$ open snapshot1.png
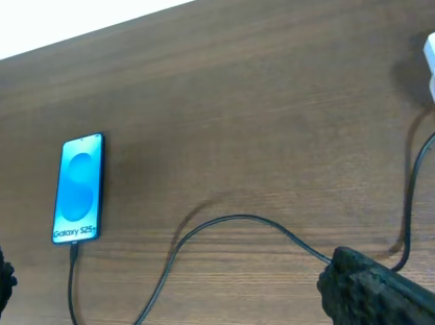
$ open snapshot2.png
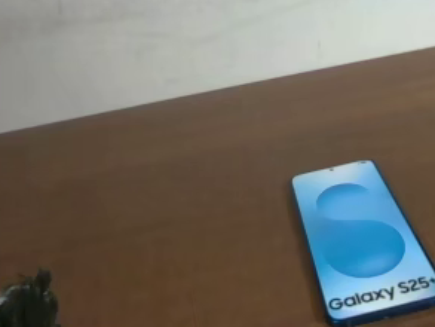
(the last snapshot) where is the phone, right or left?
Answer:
Right.
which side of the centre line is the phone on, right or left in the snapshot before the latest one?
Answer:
Left.
